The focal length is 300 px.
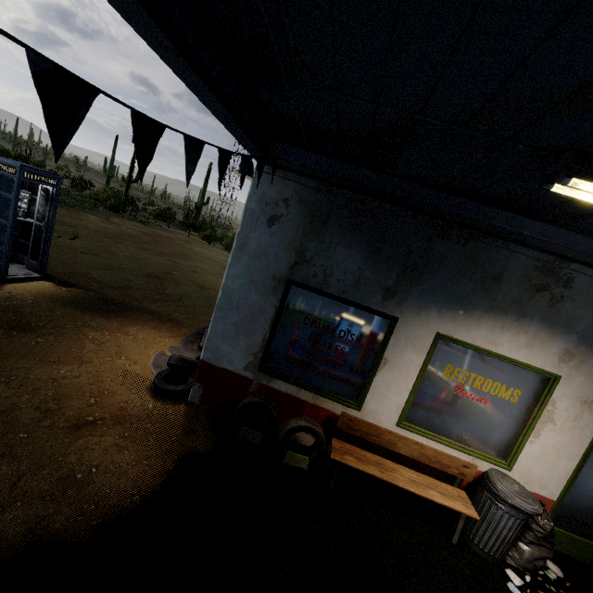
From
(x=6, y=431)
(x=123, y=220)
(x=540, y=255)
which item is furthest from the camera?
(x=123, y=220)

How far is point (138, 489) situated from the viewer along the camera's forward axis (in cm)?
328

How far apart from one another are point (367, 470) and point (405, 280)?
270 centimetres

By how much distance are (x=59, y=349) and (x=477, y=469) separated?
23.3ft

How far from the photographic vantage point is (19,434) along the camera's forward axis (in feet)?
11.3

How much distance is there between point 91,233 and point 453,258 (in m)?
17.8

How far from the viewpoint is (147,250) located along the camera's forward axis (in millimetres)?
16297

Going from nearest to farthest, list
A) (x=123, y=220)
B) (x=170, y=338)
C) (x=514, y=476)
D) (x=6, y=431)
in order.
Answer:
(x=6, y=431) < (x=514, y=476) < (x=170, y=338) < (x=123, y=220)

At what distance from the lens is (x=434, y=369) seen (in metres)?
4.40

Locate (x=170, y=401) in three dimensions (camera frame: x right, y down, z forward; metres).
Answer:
(-2.09, 1.74, 4.89)

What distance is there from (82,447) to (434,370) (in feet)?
15.5

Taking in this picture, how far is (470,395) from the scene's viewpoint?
4.37 m

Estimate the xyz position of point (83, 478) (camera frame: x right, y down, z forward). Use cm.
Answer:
(-232, 199, 323)

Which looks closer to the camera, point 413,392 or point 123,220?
point 413,392

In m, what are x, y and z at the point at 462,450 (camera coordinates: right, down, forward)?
(2.48, 2.30, 4.41)

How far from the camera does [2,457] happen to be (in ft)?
10.3

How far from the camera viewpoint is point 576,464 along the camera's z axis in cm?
421

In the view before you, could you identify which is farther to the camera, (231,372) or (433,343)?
(231,372)

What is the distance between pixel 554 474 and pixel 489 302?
271cm

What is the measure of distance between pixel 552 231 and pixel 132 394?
6.38m

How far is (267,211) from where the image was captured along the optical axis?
443 centimetres

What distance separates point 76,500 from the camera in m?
3.01

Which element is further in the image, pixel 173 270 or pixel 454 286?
pixel 173 270
